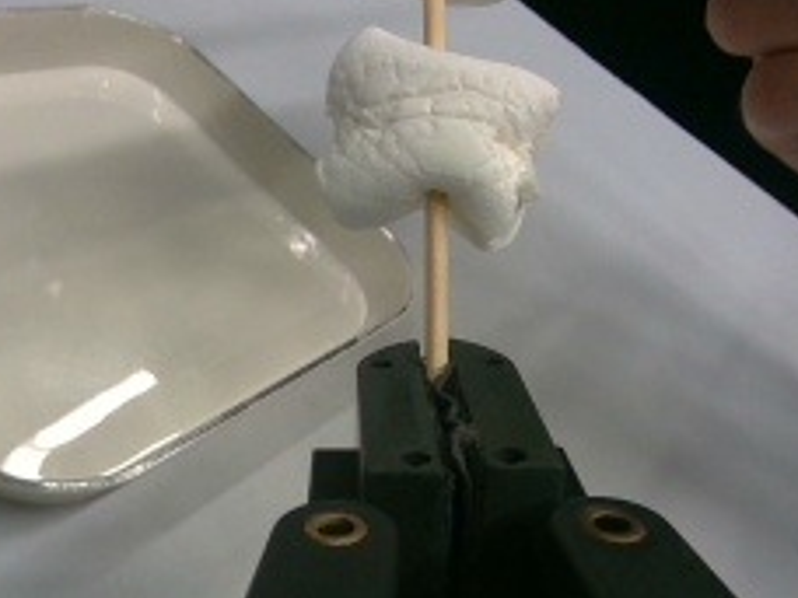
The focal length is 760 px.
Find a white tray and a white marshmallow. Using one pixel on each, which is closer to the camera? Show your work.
White tray: pixel (29, 201), depth ≈ 21.2 cm
White marshmallow: pixel (442, 117), depth ≈ 12.8 cm
Comparison: 12.8 < 21.2
Answer: white marshmallow
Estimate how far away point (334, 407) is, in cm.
21.4
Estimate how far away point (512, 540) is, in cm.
8.0
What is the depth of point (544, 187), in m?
0.35
